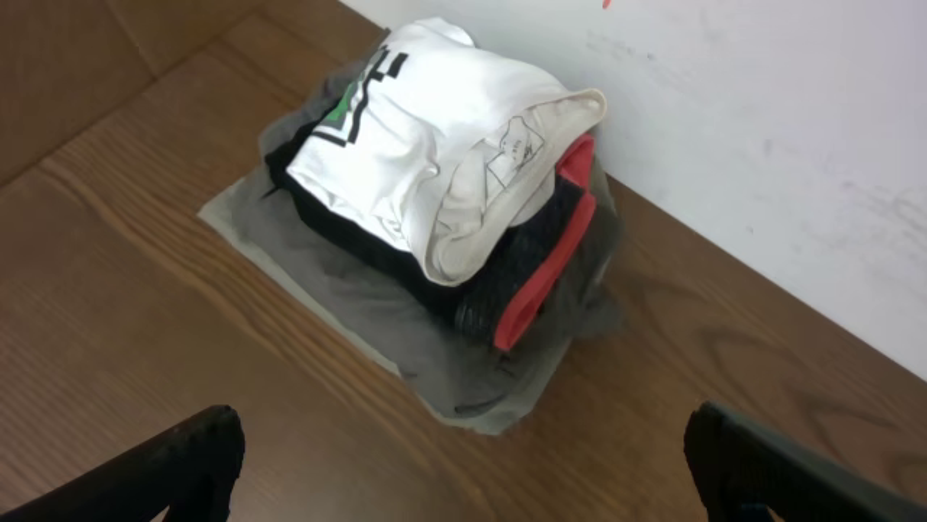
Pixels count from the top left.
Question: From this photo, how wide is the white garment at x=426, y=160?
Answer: Roughly 0.18 m

